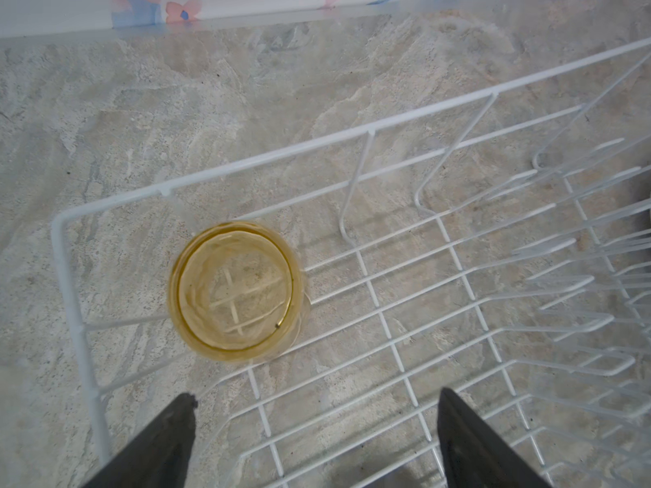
Query: From where the camera sits, does the point at x=588, y=40 lie nearer than the point at x=87, y=70?
A. Yes
B. No
Result: B
Query: The point at x=559, y=369 and the point at x=359, y=57: distance?
A. 35 centimeters
B. 24 centimeters
Result: A
Query: What is the distance between the camera and the point at x=359, y=57?
A. 31 centimeters
B. 56 centimeters
Result: A
Query: If I'm looking through this camera, how far away is the point at x=539, y=253?
A. 16 centimeters
B. 28 centimeters
Result: B
Query: the camera and the point at x=559, y=369 less than 65 centimeters apart?
A. Yes
B. No
Result: A
Query: What's the depth to the point at x=296, y=105?
A. 16 centimeters
B. 51 centimeters
C. 28 centimeters
D. 9 centimeters
Result: C
Query: From the camera, how far is the point at x=213, y=99?
A. 27 centimeters
B. 13 centimeters
Result: A
